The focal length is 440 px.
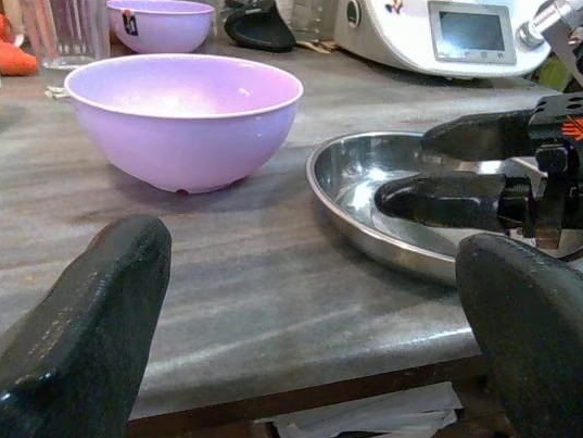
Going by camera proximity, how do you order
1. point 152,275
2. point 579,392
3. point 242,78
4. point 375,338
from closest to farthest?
point 579,392
point 152,275
point 375,338
point 242,78

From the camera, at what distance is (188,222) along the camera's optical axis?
24.5 cm

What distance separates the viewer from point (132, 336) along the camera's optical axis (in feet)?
0.25

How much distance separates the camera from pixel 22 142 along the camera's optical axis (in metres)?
0.32

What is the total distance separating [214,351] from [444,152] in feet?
0.62

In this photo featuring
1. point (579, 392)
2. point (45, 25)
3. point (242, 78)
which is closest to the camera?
point (579, 392)

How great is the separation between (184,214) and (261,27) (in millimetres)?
493

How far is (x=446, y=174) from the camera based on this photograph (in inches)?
8.56

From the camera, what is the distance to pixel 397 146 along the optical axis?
297 millimetres

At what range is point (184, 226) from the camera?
9.53 inches

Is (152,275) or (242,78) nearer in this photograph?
(152,275)

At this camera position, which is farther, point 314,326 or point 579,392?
point 314,326

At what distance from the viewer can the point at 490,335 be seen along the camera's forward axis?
0.290 ft

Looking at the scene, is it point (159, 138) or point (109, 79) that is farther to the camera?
point (109, 79)

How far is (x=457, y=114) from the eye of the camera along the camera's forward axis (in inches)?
18.36

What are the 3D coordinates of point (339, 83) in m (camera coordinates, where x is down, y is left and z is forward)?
(-0.166, -0.058, 0.539)

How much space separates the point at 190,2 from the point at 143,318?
2.038 feet

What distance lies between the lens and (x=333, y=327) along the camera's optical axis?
188 mm

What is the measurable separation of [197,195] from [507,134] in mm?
184

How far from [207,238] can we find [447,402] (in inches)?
24.03

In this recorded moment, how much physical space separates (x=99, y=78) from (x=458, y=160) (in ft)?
0.77

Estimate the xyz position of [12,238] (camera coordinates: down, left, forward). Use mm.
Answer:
(10, 142, 219)

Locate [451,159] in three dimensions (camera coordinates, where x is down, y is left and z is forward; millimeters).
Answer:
(-38, -102, 283)
